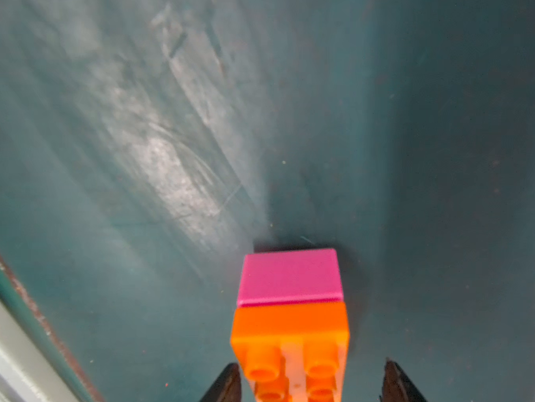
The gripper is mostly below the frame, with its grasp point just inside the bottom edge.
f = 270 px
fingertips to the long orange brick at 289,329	0.04 metres.
